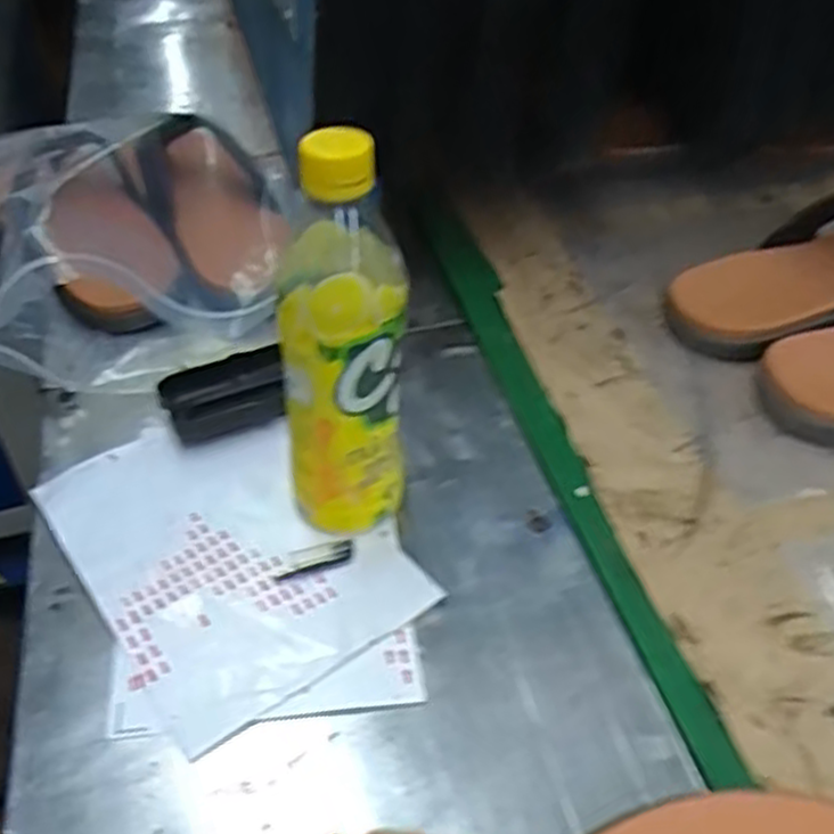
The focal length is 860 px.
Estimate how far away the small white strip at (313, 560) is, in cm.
45.9
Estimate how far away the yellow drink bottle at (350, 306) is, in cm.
42.4
